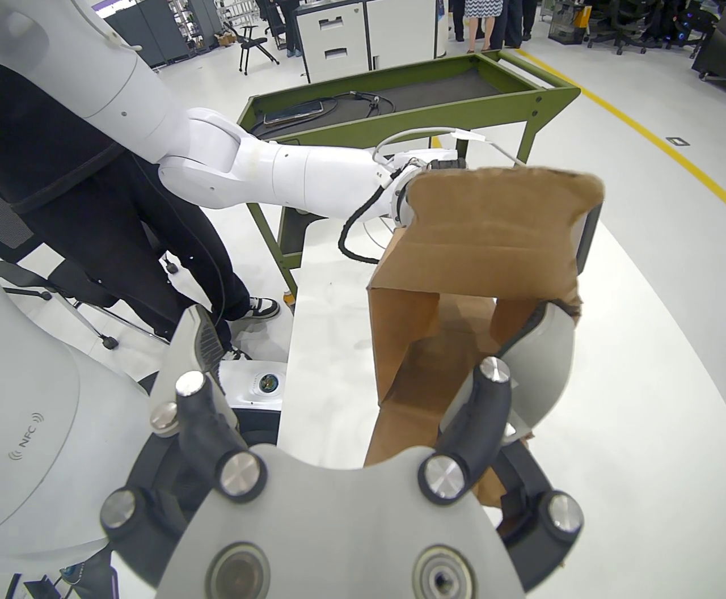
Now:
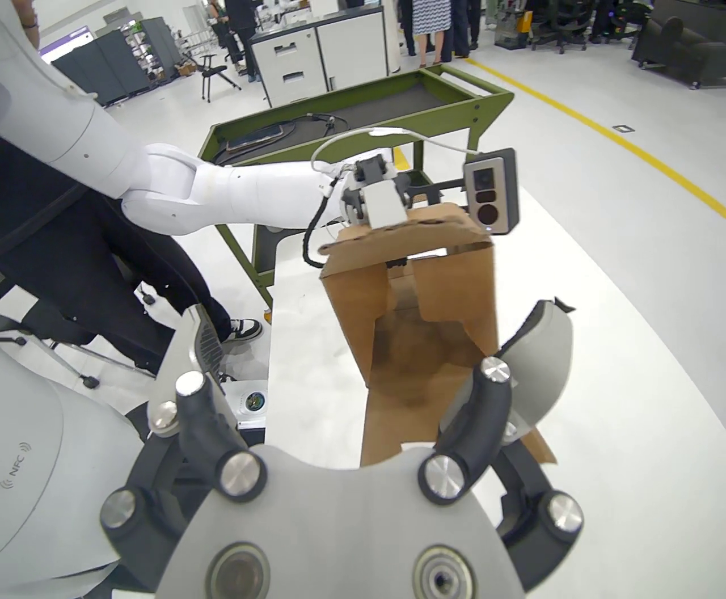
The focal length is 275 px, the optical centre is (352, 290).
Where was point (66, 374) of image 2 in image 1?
[86, 333]
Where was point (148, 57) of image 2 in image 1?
[189, 24]
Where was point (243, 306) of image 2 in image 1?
[263, 284]
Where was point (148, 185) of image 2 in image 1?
[187, 152]
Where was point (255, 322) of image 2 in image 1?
[273, 302]
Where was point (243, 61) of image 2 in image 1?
[283, 35]
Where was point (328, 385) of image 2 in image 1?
[349, 380]
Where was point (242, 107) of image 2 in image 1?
[279, 82]
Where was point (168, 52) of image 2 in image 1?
[209, 21]
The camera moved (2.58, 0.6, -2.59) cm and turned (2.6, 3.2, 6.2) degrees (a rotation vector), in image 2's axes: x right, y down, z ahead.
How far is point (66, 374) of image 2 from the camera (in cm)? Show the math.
Match in image 1: (86, 333)
Lens distortion: too large to triangulate
Depth ≈ 113.3 cm
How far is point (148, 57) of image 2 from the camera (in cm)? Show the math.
Match in image 1: (189, 24)
Lens distortion: too large to triangulate
Depth ≈ 301.0 cm
